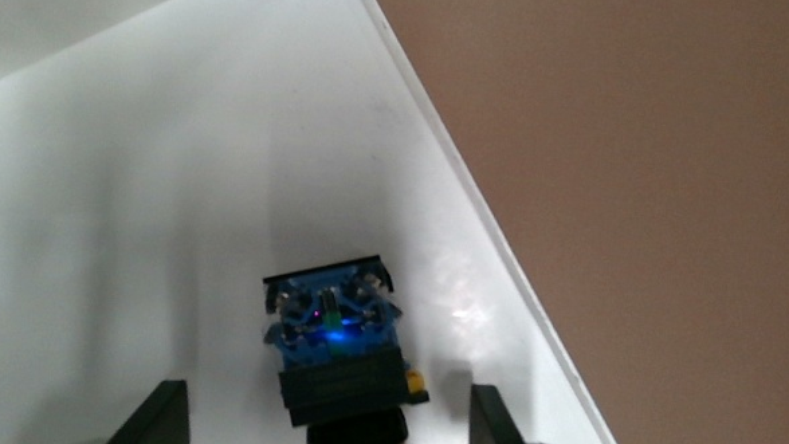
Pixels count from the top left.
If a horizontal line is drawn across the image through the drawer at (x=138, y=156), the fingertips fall below it.
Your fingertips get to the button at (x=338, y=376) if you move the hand 3 mm right, 18 mm up and 23 mm back.
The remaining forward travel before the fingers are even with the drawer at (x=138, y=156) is 20 mm.
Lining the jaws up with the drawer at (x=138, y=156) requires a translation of 66 mm left and 77 mm up.
